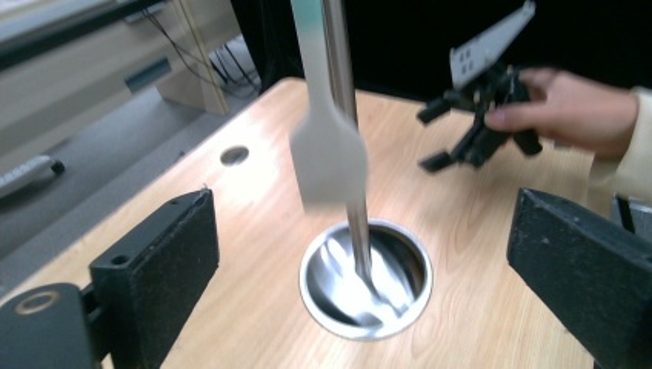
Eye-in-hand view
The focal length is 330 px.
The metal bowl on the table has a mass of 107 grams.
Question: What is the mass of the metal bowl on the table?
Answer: The metal bowl has a mass of 107 grams.

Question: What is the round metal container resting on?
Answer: The round metal container is resting on a wooden table.

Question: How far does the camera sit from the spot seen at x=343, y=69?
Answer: 0.197 metres.

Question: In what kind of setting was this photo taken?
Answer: The photo shows an indoor space with a light wood-look tabletop and a grey floor.

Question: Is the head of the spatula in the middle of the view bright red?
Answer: No, it is white.

